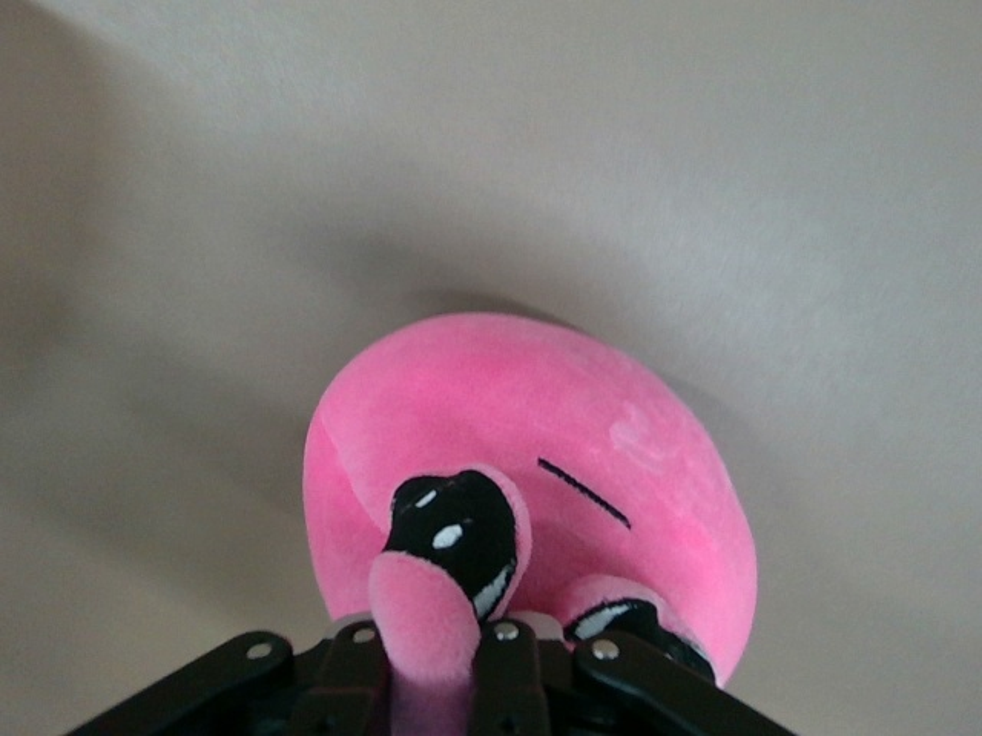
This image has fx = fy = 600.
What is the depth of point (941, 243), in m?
0.247
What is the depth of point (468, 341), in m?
0.191
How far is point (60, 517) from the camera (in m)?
0.355
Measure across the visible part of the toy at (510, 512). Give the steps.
Physical size ≈ 14.8 cm
Endpoints: (312, 550), (724, 473)
Apparent size = √((724 − 312)² + (550 − 473)²) = 419 px
